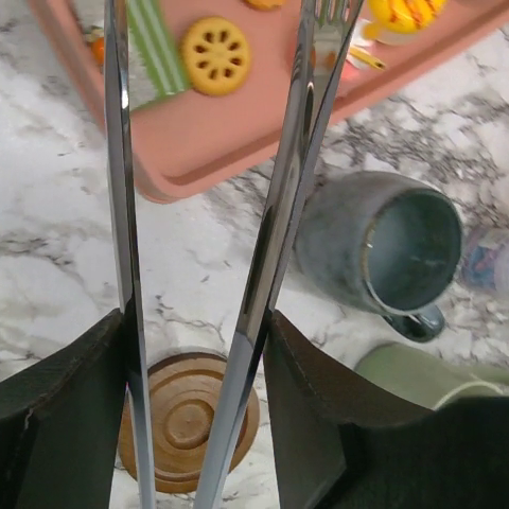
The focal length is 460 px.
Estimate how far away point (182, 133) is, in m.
0.286
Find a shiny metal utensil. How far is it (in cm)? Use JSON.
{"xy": [334, 41], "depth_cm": 11.2}
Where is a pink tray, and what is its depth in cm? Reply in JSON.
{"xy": [203, 137], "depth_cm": 29.1}
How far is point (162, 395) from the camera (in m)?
0.328
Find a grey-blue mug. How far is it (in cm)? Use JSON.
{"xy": [400, 253], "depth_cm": 33.9}
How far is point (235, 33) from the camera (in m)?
0.275
